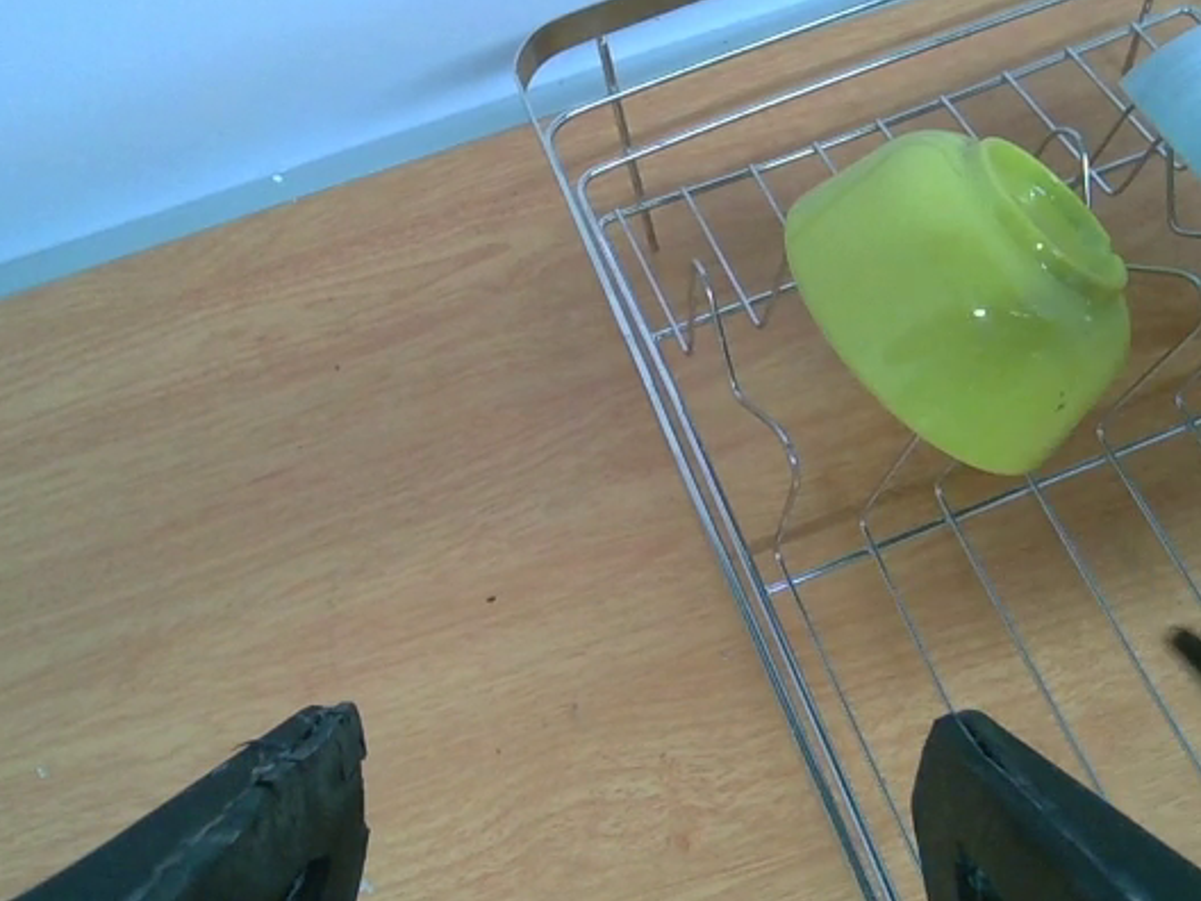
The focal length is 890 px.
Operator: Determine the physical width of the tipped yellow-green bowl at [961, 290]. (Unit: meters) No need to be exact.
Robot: 0.10 m
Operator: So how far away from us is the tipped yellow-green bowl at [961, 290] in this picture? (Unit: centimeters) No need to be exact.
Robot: 23 cm
